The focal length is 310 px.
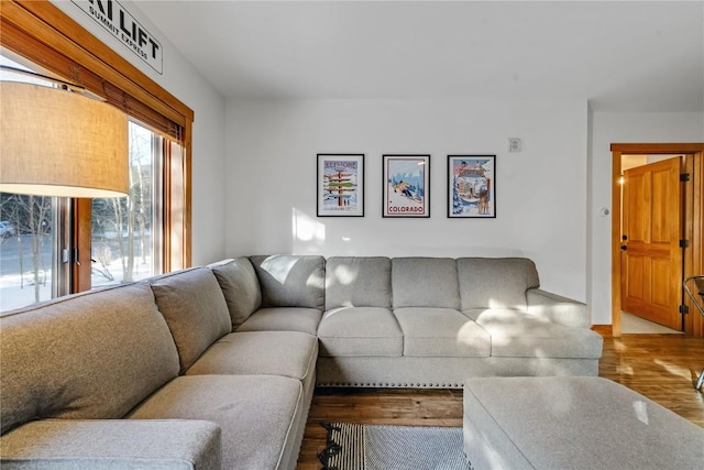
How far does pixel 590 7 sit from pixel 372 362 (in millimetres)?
2584

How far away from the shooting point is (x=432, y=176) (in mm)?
3205

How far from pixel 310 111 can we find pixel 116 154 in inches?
96.5

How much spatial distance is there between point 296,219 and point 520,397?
2.43 meters

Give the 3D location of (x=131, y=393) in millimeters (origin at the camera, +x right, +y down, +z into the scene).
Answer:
(-795, 571, 1131)

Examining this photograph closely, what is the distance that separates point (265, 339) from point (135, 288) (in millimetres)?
742

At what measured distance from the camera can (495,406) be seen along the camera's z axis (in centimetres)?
130

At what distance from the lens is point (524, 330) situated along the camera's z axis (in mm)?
2170

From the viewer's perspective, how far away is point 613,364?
2.67 metres

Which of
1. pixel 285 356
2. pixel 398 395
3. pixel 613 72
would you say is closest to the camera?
pixel 285 356

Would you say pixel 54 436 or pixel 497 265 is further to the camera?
pixel 497 265

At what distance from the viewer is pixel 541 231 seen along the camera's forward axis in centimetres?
322

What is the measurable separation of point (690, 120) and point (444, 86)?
2916 mm

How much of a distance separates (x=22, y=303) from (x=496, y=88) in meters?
3.63

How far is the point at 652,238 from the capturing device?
4.00 m

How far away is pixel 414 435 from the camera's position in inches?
68.7

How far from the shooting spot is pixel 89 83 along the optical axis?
1561 mm

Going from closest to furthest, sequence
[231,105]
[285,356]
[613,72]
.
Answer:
[285,356] → [613,72] → [231,105]

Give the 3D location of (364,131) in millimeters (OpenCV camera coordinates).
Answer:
(129, -1056, 3203)

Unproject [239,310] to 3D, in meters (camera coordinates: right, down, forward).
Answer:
(-0.78, 0.53, 2.18)

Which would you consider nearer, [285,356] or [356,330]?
[285,356]

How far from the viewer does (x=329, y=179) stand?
10.5ft

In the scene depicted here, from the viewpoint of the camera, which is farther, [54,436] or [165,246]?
[165,246]
